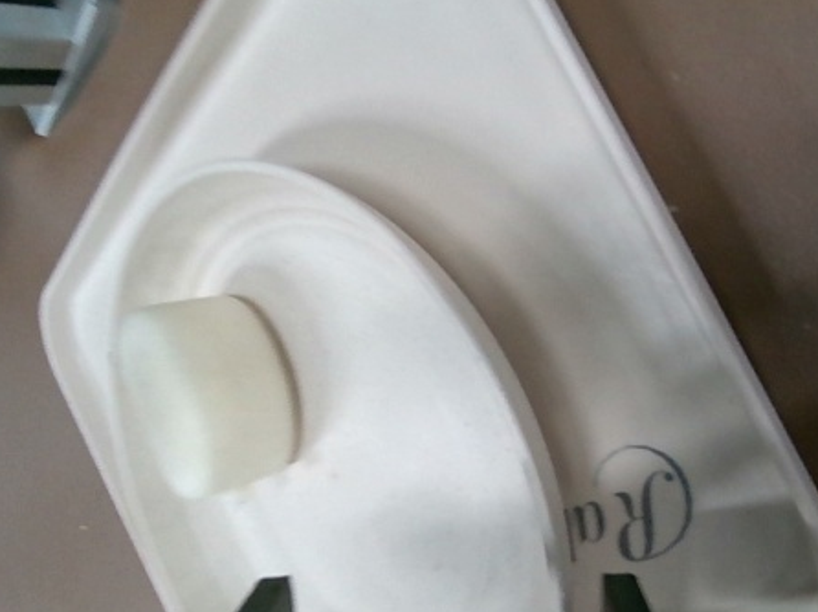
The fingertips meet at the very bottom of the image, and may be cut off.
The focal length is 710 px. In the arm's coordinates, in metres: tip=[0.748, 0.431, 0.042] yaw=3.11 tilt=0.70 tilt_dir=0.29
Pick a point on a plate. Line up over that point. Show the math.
Plate: pixel (417, 506)
Going straight down, the gripper lands at: (534, 533)
Error right in the image: about -0.044 m
Error up in the image: about -0.006 m, after correcting for the viewing angle (in raw pixels, the point is above the landing spot)
Image right, in the arm's axes = (cos(yaw), sin(yaw)) = (cos(3.11), sin(3.11)) = (-1.000, 0.032)
Image up, in the arm's axes = (-sin(yaw), cos(yaw)) = (-0.032, -1.000)
Move = error right * image right + error up * image up = -0.044 * (-1.000, 0.032) + (-0.006) * (-0.032, -1.000) = (0.044, 0.005) m
New position = tip + move = (0.748, 0.431) + (0.044, 0.005) = (0.792, 0.436) m
Distance to move = sqrt(0.044^2 + 0.005^2) = 0.044 m
Lined up to begin with (within 0.02 m)? 0.044 >= 0.02, so no
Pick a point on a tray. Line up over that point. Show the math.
Tray: pixel (453, 140)
Going straight down, the gripper lands at: (534, 533)
Error right in the image: about -0.030 m
Error up in the image: about 0.101 m
Image right, in the arm's axes = (cos(yaw), sin(yaw)) = (cos(3.11), sin(3.11)) = (-1.000, 0.032)
Image up, in the arm's axes = (-sin(yaw), cos(yaw)) = (-0.032, -1.000)
Move = error right * image right + error up * image up = -0.030 * (-1.000, 0.032) + 0.101 * (-0.032, -1.000) = (0.027, -0.102) m
New position = tip + move = (0.748, 0.431) + (0.027, -0.102) = (0.775, 0.329) m
Distance to move = sqrt(0.027^2 + (-0.102)^2) = 0.106 m
Lined up to begin with (within 0.02 m)? 0.106 >= 0.02, so no
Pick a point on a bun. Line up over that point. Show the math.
Bun: pixel (204, 398)
Going straight down, the gripper lands at: (534, 533)
Error right in the image: about -0.102 m
Error up in the image: about 0.025 m
Image right, in the arm's axes = (cos(yaw), sin(yaw)) = (cos(3.11), sin(3.11)) = (-1.000, 0.032)
Image up, in the arm's axes = (-sin(yaw), cos(yaw)) = (-0.032, -1.000)
Move = error right * image right + error up * image up = -0.102 * (-1.000, 0.032) + 0.025 * (-0.032, -1.000) = (0.101, -0.028) m
New position = tip + move = (0.748, 0.431) + (0.101, -0.028) = (0.849, 0.403) m
Distance to move = sqrt(0.101^2 + (-0.028)^2) = 0.105 m
Lined up to begin with (within 0.02 m)? 0.105 >= 0.02, so no
